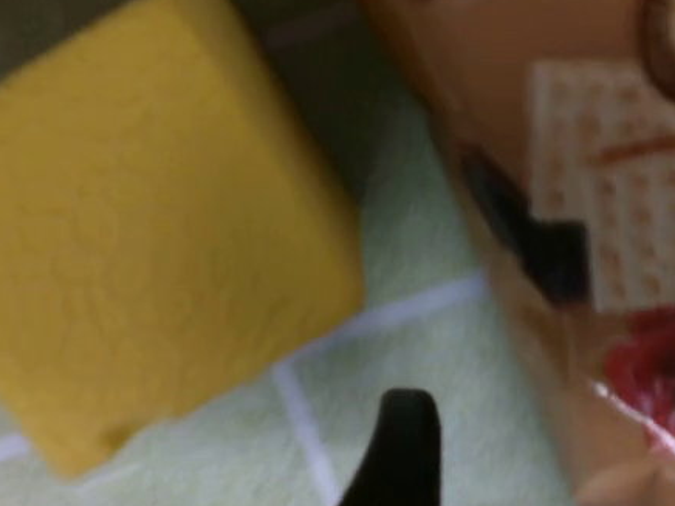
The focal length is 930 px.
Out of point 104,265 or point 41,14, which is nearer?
point 104,265

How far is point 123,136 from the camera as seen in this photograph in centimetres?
8.3

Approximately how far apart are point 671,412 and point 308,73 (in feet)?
0.190

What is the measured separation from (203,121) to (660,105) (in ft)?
0.156

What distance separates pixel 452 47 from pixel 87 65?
3.7cm

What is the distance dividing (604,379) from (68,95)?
0.210ft

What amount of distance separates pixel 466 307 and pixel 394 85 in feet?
0.101

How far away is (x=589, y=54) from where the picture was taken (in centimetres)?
9.6

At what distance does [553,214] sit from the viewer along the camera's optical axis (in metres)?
0.100

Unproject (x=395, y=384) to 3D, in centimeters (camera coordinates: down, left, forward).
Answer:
(1.8, -0.8, 12.6)

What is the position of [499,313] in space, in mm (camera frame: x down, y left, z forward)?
(8, -21, 123)

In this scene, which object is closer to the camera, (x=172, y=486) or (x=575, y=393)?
(x=575, y=393)

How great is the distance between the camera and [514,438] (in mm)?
128

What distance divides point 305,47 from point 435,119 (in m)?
0.021

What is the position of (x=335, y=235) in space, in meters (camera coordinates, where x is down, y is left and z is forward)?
(-0.002, 0.000, 0.087)

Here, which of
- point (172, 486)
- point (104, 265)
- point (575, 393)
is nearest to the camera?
point (104, 265)

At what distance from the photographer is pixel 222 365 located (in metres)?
0.088

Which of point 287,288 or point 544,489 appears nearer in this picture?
point 287,288

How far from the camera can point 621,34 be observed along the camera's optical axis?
96 millimetres

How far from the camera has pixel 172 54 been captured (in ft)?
0.269

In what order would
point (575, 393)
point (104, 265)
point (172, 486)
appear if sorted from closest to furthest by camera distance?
point (104, 265)
point (575, 393)
point (172, 486)

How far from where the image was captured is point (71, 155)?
0.084 meters

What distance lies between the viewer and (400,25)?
0.099 m
